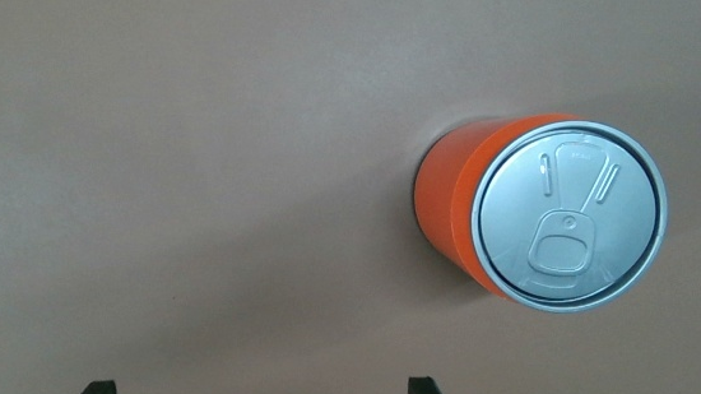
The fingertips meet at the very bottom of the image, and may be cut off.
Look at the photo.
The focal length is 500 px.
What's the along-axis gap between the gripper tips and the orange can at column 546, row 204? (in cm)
Measured along the approach axis, the fingertips are short of the orange can at column 546, row 204 by 25.4 centimeters.
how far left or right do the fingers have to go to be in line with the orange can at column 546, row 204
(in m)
Relative to the jaws, the side-to-side position of the orange can at column 546, row 204 is 0.225 meters right.
